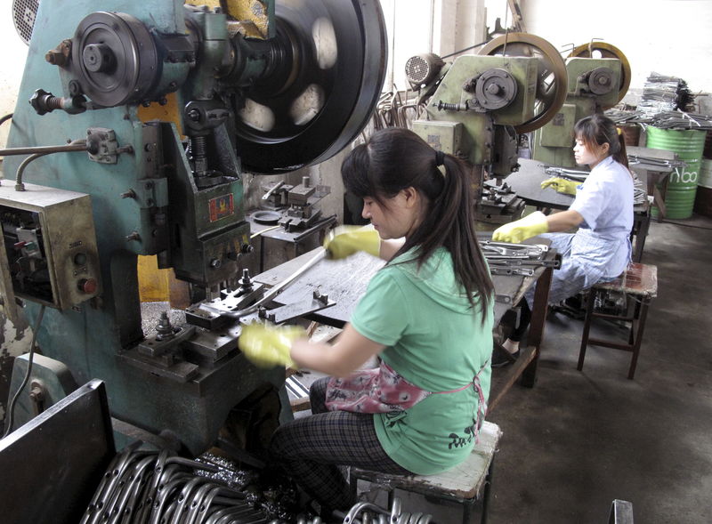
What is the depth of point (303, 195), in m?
2.91
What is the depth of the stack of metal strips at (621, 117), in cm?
561.7
